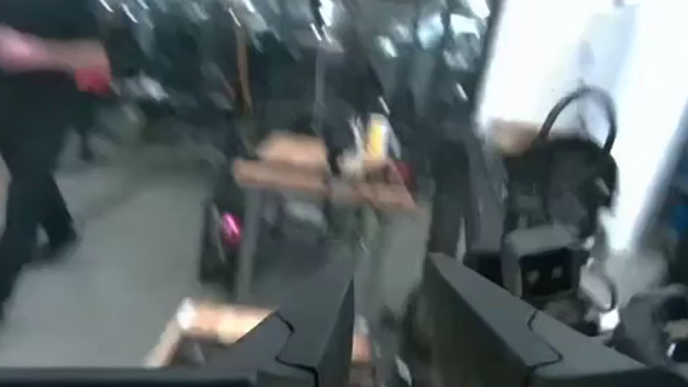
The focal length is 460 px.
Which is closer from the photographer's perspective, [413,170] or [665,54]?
[413,170]

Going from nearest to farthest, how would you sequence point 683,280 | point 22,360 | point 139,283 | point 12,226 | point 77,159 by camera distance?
point 683,280, point 22,360, point 12,226, point 139,283, point 77,159

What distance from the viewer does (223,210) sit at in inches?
102.29

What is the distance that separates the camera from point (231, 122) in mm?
4778

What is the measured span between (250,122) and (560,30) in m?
3.295

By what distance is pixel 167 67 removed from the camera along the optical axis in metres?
4.719

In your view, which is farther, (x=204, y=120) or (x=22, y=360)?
(x=204, y=120)

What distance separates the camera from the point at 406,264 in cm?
322.3

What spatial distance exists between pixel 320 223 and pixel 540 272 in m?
2.981

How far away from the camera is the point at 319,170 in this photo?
2140mm

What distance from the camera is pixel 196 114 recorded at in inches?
189.07

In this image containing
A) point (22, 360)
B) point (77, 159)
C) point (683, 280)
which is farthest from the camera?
point (77, 159)

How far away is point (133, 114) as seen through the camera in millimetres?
4801

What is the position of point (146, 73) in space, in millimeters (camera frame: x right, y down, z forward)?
(-1997, -1212, 4682)

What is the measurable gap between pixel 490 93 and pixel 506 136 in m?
0.496

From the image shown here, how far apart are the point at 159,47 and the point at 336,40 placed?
1793 millimetres

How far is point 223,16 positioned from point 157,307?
10.784ft

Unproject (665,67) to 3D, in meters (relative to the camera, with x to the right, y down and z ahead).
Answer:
(2.947, -1.151, 4.146)

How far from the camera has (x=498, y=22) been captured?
482.7 cm

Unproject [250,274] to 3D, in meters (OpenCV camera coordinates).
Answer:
(-0.432, 0.376, 2.145)

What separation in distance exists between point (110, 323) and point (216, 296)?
0.556m

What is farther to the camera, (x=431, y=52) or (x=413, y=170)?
(x=431, y=52)

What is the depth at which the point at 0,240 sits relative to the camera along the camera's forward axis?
220.3 cm
